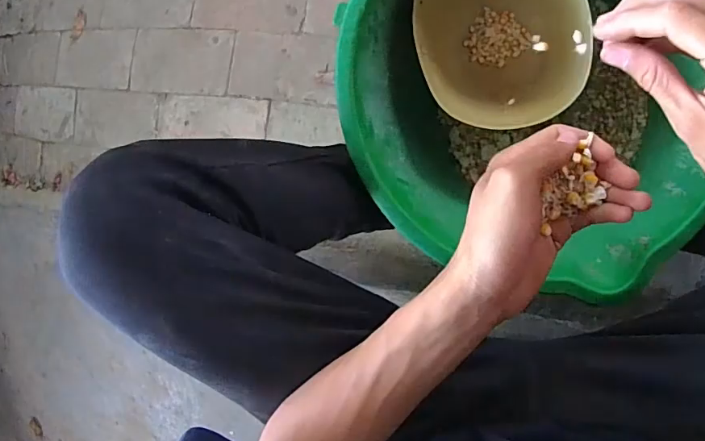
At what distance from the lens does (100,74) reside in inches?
30.27

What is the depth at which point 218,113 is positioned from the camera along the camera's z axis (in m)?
0.734

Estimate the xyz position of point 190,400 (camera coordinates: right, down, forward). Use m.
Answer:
(-0.298, 0.304, 0.798)

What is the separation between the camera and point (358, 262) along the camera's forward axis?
0.703 meters

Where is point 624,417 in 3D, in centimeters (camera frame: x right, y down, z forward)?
(20.7, 15.9, 32.7)

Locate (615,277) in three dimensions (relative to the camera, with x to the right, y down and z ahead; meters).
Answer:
(0.279, 0.062, 0.476)

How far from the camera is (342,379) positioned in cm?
32.5

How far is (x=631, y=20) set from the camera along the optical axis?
18.9cm

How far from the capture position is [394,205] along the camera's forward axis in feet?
1.717

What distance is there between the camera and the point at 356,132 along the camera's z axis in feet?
1.677

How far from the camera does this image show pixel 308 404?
33.8 centimetres

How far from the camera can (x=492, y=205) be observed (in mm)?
269
